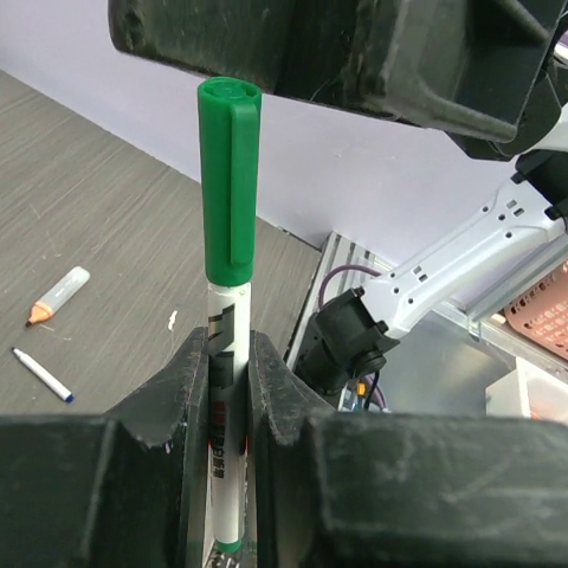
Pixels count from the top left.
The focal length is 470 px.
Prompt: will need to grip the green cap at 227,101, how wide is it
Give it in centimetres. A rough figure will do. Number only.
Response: 1

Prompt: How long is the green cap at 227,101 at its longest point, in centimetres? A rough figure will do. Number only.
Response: 4

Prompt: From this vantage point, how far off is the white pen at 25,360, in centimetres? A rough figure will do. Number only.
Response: 49

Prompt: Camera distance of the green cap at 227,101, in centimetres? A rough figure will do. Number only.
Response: 8

